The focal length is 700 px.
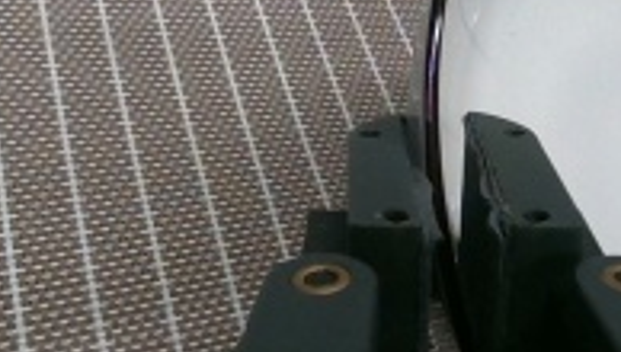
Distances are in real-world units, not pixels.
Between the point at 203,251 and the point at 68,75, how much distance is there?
0.051m

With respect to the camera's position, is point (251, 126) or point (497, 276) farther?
point (251, 126)

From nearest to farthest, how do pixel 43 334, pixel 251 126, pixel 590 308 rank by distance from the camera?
pixel 590 308 < pixel 43 334 < pixel 251 126

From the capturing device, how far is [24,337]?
12.8 cm

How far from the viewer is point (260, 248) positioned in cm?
14.7

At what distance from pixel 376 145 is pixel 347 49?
8.6 centimetres

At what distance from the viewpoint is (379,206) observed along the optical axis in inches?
3.37

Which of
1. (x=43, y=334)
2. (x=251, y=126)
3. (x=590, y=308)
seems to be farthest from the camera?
(x=251, y=126)

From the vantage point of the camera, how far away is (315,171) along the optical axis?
0.527 feet

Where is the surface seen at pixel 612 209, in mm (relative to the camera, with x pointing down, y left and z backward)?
(8, -73, -159)

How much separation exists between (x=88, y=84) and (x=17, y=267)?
0.044 metres

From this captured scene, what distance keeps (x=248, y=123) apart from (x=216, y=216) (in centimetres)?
2.6

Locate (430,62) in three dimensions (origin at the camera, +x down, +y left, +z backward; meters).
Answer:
(-0.016, -0.017, -0.098)

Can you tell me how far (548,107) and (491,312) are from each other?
83 millimetres

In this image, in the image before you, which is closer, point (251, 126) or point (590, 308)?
point (590, 308)

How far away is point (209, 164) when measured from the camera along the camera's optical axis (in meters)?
0.155

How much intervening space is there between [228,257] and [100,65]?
5.4 cm

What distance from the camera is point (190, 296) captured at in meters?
0.139

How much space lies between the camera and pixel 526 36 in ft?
0.467

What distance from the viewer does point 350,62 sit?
18.0 cm

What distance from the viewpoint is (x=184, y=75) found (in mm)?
166

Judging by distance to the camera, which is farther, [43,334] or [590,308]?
[43,334]

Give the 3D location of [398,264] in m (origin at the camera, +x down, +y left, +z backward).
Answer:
(0.010, -0.011, -0.081)
